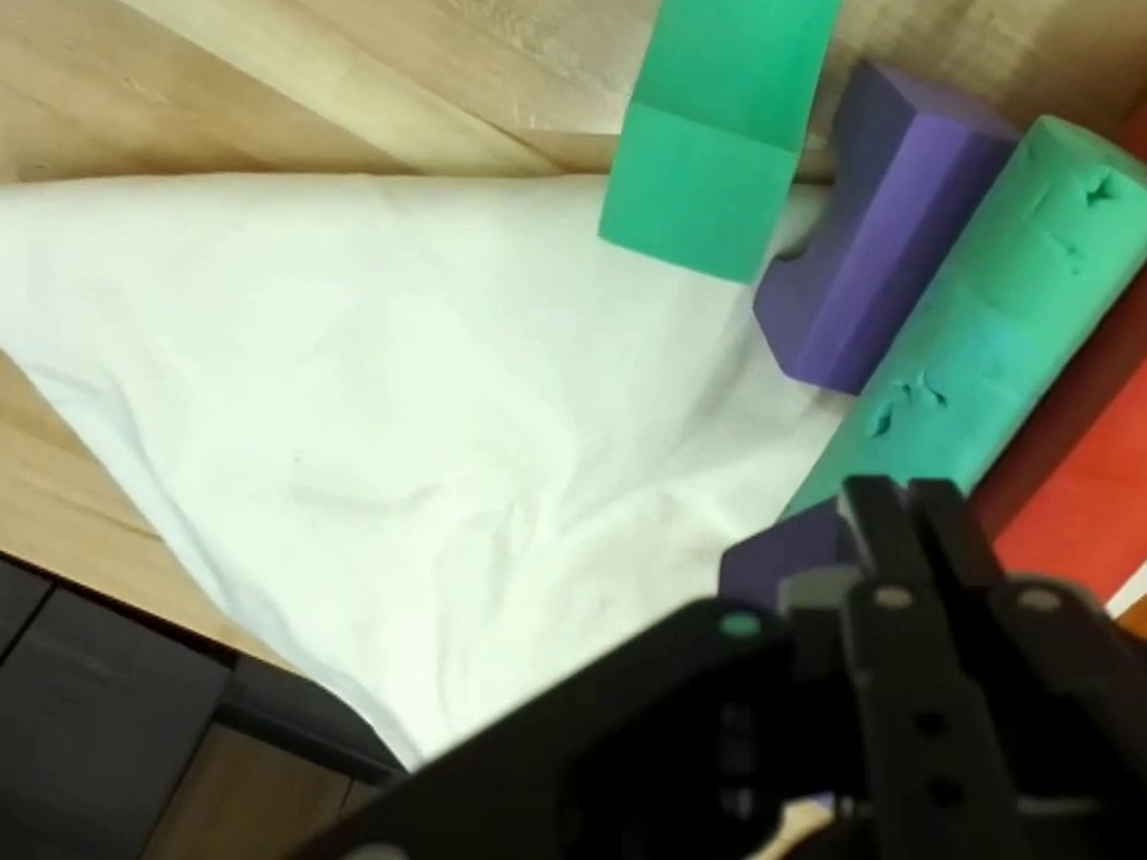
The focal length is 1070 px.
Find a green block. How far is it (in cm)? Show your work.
Location: (710, 147)
Edges: (647, 52), (813, 99)
Size in the image = sqrt((813 - 647)^2 + (99 - 52)^2) = 173 px
True size: about 3.6 cm
Distance from the camera = focal length * true size / size in the image = 1070 * 3.6 / 173 = 22.3 cm
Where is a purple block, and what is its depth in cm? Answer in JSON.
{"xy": [924, 145], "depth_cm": 24.5}
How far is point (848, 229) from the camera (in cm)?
26.1
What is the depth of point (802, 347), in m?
0.273
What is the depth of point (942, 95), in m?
0.268
